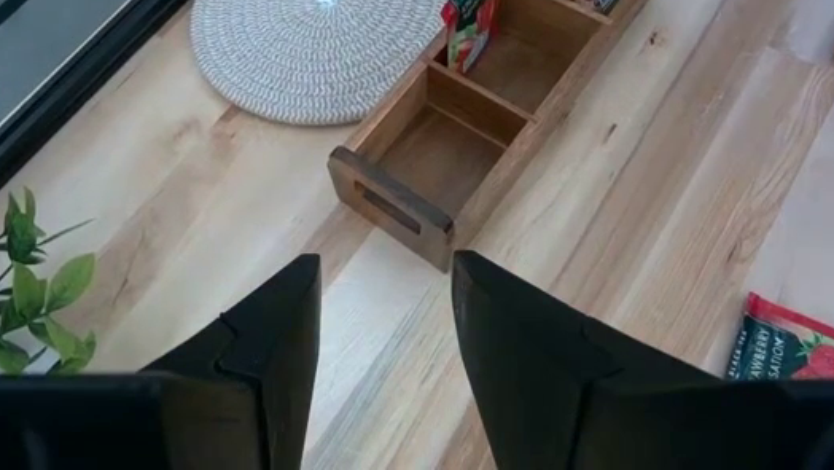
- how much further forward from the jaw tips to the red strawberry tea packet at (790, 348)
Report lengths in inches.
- Approx. 4.3 in.
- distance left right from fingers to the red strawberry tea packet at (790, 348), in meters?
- From here, 0.206 m right.
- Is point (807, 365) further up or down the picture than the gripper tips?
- In the picture, point (807, 365) appears further down.
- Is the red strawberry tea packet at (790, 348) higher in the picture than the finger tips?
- No.
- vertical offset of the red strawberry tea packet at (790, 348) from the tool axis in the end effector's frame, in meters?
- Go 0.102 m down.
